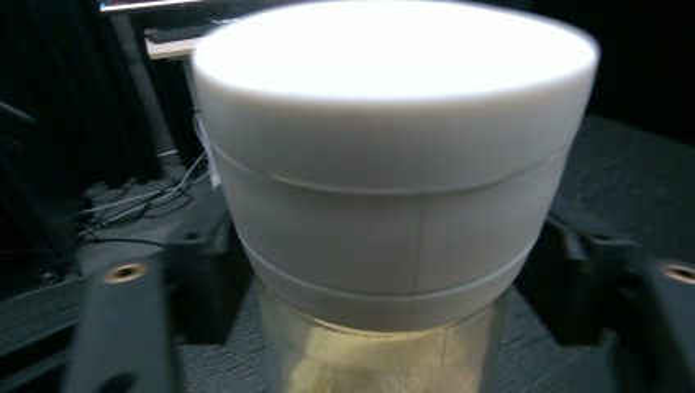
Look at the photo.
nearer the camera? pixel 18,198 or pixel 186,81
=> pixel 18,198
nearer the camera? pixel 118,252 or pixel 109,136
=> pixel 118,252
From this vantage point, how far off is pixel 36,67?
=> 6.0 feet
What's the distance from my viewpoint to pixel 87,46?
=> 6.1 feet
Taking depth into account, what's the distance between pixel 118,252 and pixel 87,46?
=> 3.7 feet
